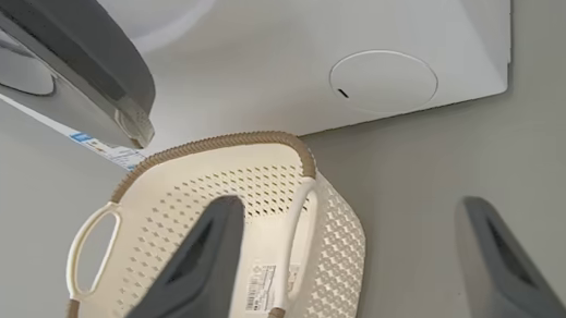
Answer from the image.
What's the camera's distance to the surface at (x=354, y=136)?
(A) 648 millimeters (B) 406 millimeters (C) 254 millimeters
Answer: A
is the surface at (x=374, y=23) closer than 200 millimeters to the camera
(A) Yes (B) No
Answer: B
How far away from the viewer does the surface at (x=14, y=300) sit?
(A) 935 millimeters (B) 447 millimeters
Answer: A
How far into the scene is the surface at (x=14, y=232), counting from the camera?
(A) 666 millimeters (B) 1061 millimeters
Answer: B
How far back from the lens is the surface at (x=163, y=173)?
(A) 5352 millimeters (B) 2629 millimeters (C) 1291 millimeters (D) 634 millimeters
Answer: D
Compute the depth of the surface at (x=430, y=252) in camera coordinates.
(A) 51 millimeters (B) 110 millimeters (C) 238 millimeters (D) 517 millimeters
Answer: D
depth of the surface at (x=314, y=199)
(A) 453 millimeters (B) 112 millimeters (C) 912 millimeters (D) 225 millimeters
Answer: A
